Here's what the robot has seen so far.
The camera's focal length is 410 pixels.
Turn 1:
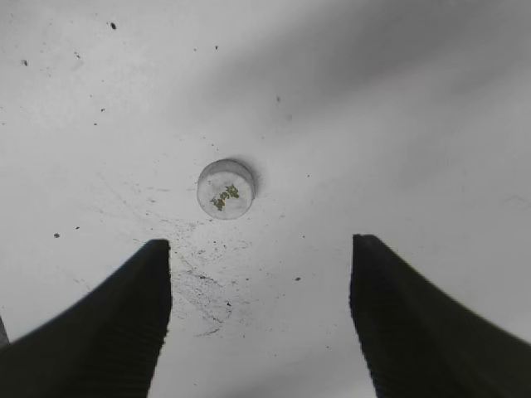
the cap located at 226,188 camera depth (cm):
20.1
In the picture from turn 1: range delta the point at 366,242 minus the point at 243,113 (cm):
-8.4
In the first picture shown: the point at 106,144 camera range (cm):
20.3
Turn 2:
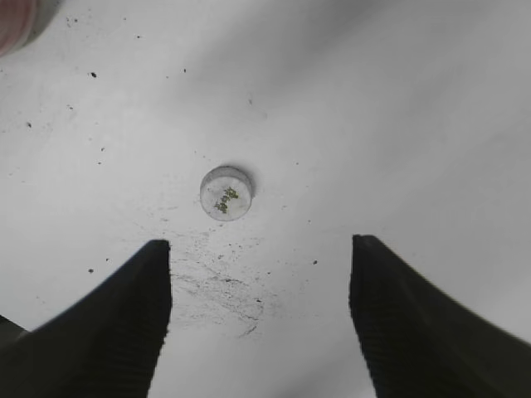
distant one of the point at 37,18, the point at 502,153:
point at 502,153
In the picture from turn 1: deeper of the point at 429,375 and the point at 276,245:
point at 276,245
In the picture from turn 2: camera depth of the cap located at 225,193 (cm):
22.1
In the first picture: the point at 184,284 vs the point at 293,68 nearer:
point at 293,68
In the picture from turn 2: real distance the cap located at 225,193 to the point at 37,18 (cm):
12.2
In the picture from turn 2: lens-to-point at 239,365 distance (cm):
29.0
